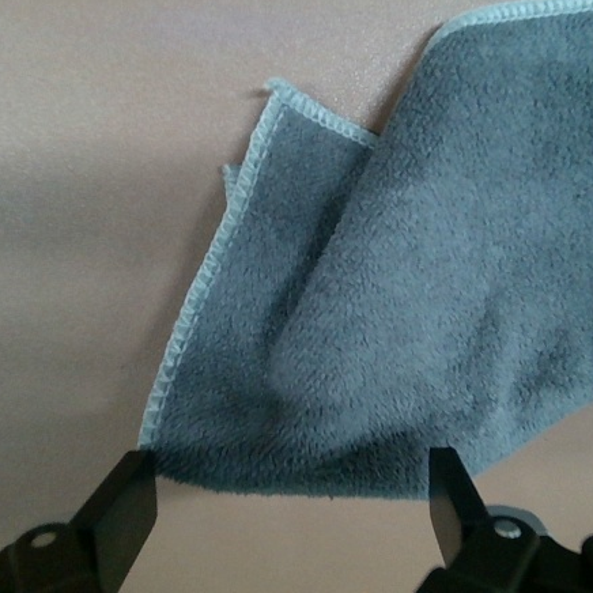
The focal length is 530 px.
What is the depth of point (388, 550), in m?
0.193
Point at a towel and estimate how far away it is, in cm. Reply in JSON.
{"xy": [450, 279], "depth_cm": 16.3}
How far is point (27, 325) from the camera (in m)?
0.159
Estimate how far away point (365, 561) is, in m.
0.192
